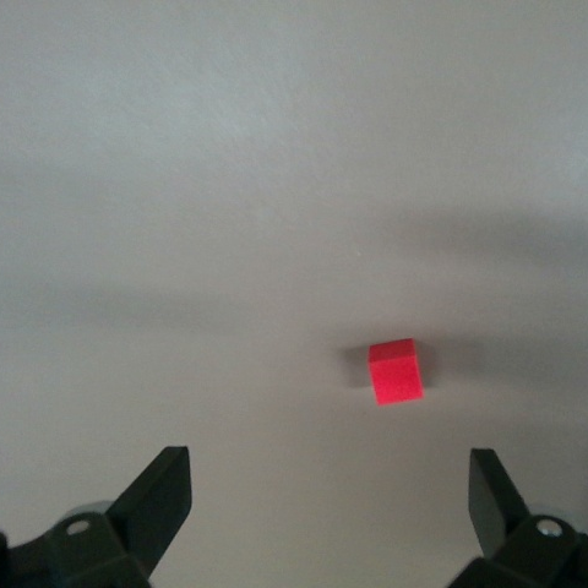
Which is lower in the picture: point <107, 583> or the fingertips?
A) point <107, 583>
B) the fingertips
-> A
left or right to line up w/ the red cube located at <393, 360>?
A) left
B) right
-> B
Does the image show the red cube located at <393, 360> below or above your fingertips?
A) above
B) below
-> A
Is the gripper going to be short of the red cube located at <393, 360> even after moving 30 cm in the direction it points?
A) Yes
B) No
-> B
